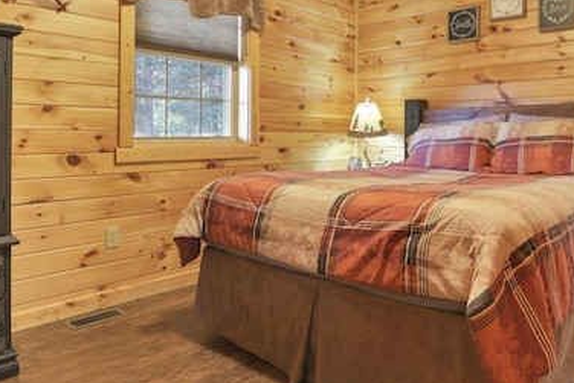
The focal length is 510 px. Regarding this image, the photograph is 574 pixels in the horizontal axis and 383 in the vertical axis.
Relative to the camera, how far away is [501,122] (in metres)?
3.10

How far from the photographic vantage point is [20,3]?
2.49 meters

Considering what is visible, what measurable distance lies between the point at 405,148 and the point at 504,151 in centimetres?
111

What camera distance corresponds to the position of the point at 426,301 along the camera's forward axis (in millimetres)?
1561

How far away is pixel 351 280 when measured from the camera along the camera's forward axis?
1703 millimetres

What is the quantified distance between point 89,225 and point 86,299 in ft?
1.31

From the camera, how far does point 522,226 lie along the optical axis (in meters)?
1.46

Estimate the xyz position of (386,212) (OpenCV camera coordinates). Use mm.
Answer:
(324, 67, 1624)

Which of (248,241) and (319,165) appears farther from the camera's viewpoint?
(319,165)

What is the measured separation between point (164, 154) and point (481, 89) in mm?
2229

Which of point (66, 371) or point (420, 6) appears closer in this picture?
point (66, 371)

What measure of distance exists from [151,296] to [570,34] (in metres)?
3.07

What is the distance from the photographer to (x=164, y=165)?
124 inches

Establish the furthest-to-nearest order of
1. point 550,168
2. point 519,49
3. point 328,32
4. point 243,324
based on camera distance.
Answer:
1. point 328,32
2. point 519,49
3. point 550,168
4. point 243,324

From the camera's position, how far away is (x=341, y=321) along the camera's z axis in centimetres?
182

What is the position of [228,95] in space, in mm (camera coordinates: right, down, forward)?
(-402, -673, 3553)

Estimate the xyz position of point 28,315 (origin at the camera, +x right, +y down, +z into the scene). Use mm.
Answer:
(-1265, 603, 2638)

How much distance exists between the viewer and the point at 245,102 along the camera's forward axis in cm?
356

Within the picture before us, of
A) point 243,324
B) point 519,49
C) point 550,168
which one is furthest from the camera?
point 519,49

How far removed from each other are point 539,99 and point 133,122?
2.58m

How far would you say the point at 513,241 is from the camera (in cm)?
140

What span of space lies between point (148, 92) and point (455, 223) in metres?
2.24

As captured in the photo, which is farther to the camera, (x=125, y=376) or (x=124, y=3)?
(x=124, y=3)
